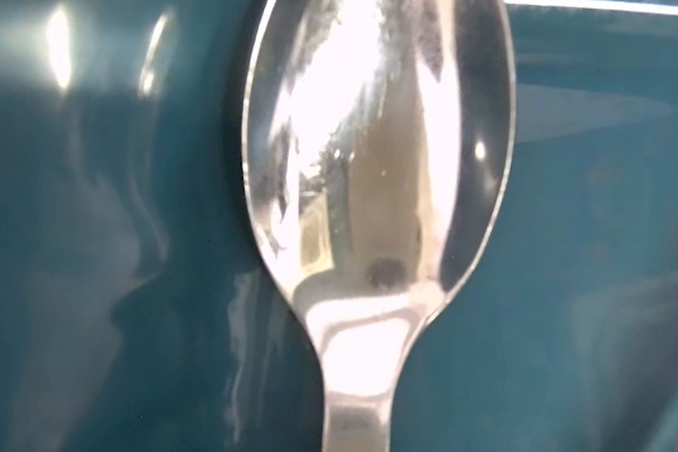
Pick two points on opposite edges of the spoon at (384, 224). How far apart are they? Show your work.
Actual span ≈ 3.7 cm
Opposite edges: (251, 221), (491, 228)
Apparent span = √((491 - 251)² + (228 - 221)²) = 240 px
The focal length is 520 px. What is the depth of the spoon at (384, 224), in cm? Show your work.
Distance = focal length · actual span / apparent span = 520 · 3.7 / 240 = 8.0 cm
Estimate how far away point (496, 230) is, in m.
0.09
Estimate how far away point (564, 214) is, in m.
0.09
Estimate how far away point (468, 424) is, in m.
0.10
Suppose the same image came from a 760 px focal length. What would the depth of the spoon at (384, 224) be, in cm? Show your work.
Distance = focal length · actual span / apparent span = 760 · 3.7 / 240 = 11.7 cm
